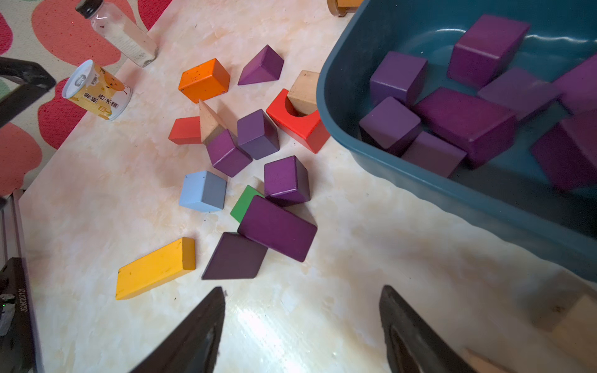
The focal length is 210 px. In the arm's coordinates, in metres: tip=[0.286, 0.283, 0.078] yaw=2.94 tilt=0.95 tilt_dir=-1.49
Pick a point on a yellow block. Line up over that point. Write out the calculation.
Yellow block: pixel (154, 268)
Spot straight below the gripper: (334, 293)
Gap right in the image ~ -0.174 m
Gap up in the image ~ 0.017 m
Image right, in the arm's axes = (cos(yaw), sin(yaw)) = (cos(2.94), sin(2.94)) = (-0.980, 0.200)
Image up, in the arm's axes = (-sin(yaw), cos(yaw)) = (-0.200, -0.980)
Move = gap right * image right + gap up * image up = -0.174 * (-0.980, 0.200) + 0.017 * (-0.200, -0.980) = (0.167, -0.051) m
Goal = tip + move = (0.286, 0.283) + (0.167, -0.051) = (0.453, 0.232) m
Distance to move = sqrt(0.167**2 + (-0.051)**2) = 0.175 m
Lined up to begin with (within 0.02 m)? 0.175 >= 0.02, so no
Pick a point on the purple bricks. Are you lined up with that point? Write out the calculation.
Purple bricks: pixel (277, 227)
Spot straight below the gripper: (334, 293)
Gap right in the image ~ -0.035 m
Gap up in the image ~ 0.042 m
Image right, in the arm's axes = (cos(yaw), sin(yaw)) = (cos(2.94), sin(2.94)) = (-0.980, 0.200)
Image up, in the arm's axes = (-sin(yaw), cos(yaw)) = (-0.200, -0.980)
Move = gap right * image right + gap up * image up = -0.035 * (-0.980, 0.200) + 0.042 * (-0.200, -0.980) = (0.026, -0.048) m
Goal = tip + move = (0.286, 0.283) + (0.026, -0.048) = (0.312, 0.235) m
Distance to move = sqrt(0.026**2 + (-0.048)**2) = 0.055 m
Lined up (within 0.02 m)? 0.055 >= 0.02, so no
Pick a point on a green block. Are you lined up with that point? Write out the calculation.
Green block: pixel (243, 201)
Spot straight below the gripper: (334, 293)
Gap right in the image ~ -0.076 m
Gap up in the image ~ 0.069 m
Image right, in the arm's axes = (cos(yaw), sin(yaw)) = (cos(2.94), sin(2.94)) = (-0.980, 0.200)
Image up, in the arm's axes = (-sin(yaw), cos(yaw)) = (-0.200, -0.980)
Move = gap right * image right + gap up * image up = -0.076 * (-0.980, 0.200) + 0.069 * (-0.200, -0.980) = (0.061, -0.083) m
Goal = tip + move = (0.286, 0.283) + (0.061, -0.083) = (0.347, 0.200) m
Distance to move = sqrt(0.061**2 + (-0.083)**2) = 0.103 m
Lined up (within 0.02 m)? 0.103 >= 0.02, so no
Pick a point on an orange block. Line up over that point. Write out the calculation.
Orange block: pixel (205, 80)
Spot straight below the gripper: (334, 293)
Gap right in the image ~ -0.142 m
Gap up in the image ~ 0.222 m
Image right, in the arm's axes = (cos(yaw), sin(yaw)) = (cos(2.94), sin(2.94)) = (-0.980, 0.200)
Image up, in the arm's axes = (-sin(yaw), cos(yaw)) = (-0.200, -0.980)
Move = gap right * image right + gap up * image up = -0.142 * (-0.980, 0.200) + 0.222 * (-0.200, -0.980) = (0.095, -0.246) m
Goal = tip + move = (0.286, 0.283) + (0.095, -0.246) = (0.381, 0.037) m
Distance to move = sqrt(0.095**2 + (-0.246)**2) = 0.264 m
Lined up to begin with (within 0.02 m)? 0.264 >= 0.02, so no
